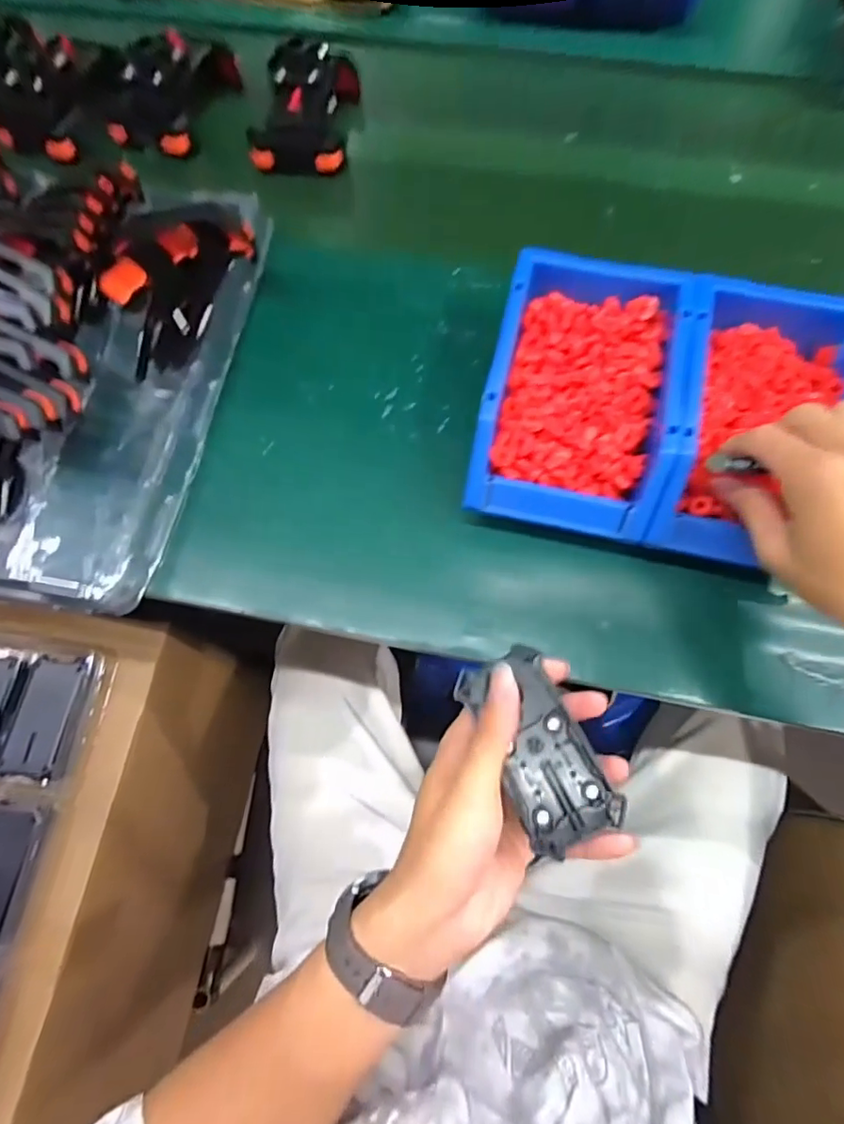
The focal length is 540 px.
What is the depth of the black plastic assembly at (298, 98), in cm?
51.5
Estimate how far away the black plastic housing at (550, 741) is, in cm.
29.4
